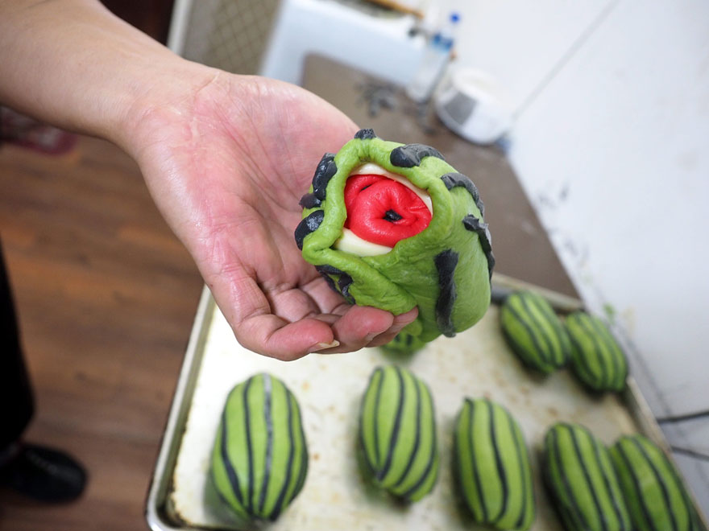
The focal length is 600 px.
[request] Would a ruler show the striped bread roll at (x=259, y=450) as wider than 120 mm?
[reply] nope
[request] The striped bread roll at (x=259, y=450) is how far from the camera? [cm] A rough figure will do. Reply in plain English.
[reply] Measured from the camera, the striped bread roll at (x=259, y=450) is 42 cm away.
